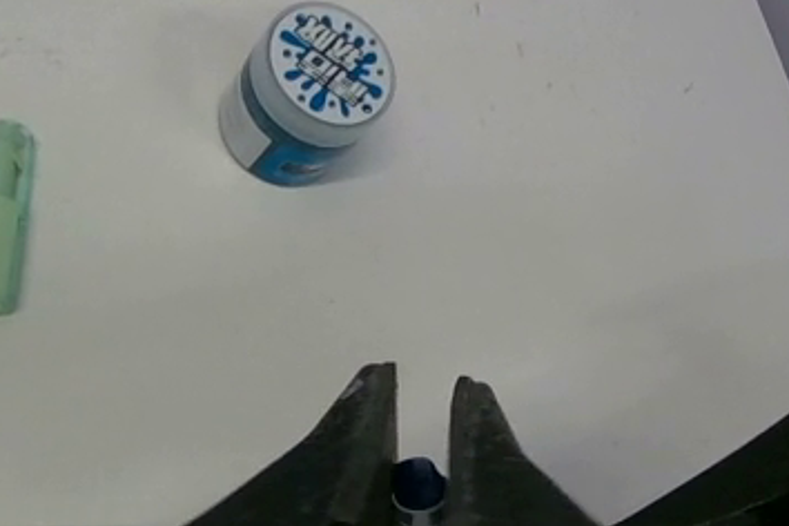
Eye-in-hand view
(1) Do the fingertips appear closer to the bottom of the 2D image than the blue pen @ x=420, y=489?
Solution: No.
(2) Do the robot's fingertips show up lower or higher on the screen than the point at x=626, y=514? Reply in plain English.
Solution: In the picture, the robot's fingertips appear higher than the point at x=626, y=514.
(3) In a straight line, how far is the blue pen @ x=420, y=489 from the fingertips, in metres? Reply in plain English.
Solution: The distance from the fingertips to the blue pen @ x=420, y=489 is 0.018 m.
